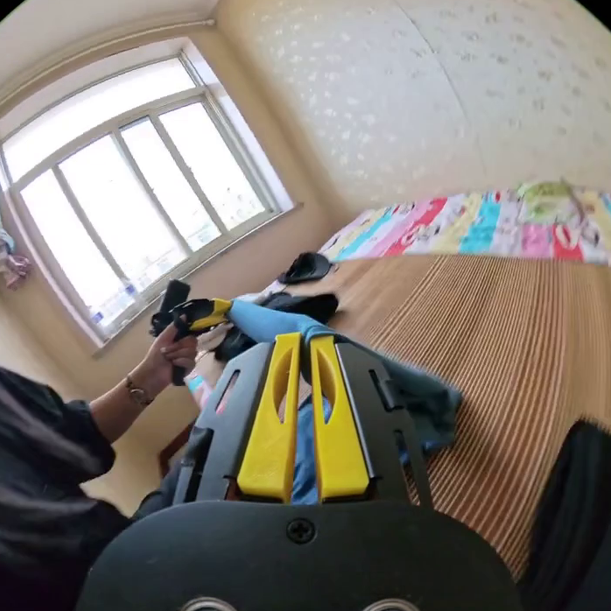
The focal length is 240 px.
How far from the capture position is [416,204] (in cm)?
158.0

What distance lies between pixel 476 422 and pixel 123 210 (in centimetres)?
233.6

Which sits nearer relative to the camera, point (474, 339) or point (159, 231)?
point (474, 339)

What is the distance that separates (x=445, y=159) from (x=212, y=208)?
1.808 meters

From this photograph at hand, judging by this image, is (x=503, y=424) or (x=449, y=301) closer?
(x=503, y=424)

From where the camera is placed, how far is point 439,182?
1.430m

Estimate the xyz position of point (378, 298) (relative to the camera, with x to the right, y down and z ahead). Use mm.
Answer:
(259, -30, 854)

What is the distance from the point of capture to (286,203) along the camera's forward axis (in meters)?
2.198

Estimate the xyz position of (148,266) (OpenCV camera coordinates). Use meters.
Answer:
(-1.229, -0.342, 1.707)

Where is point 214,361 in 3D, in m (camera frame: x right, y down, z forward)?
(-0.409, 0.243, 1.025)

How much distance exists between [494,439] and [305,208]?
7.352 ft

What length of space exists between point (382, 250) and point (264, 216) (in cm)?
138.9

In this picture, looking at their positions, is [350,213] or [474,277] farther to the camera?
[350,213]

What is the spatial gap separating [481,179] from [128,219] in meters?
2.489

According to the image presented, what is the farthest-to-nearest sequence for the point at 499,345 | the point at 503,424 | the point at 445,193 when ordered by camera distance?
the point at 445,193
the point at 499,345
the point at 503,424

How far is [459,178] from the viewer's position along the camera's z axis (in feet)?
4.322

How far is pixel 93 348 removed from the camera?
1368 mm

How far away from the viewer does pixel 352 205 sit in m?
2.080

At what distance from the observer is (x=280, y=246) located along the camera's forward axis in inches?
82.81

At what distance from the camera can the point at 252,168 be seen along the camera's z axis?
2116mm

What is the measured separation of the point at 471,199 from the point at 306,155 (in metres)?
1.466

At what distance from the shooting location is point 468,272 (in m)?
0.720

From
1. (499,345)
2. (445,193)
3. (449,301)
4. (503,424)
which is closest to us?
(503,424)
